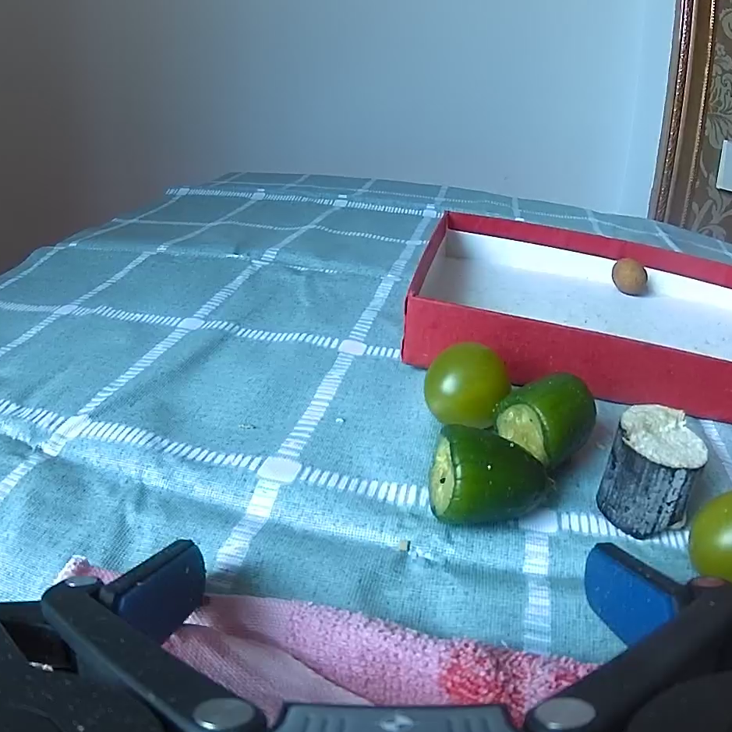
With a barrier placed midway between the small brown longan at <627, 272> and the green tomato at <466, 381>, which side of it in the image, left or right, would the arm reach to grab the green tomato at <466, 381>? Left.
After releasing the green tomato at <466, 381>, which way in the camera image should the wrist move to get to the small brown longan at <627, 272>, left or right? Right.
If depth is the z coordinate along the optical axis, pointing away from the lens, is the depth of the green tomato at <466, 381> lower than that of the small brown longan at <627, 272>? Yes.
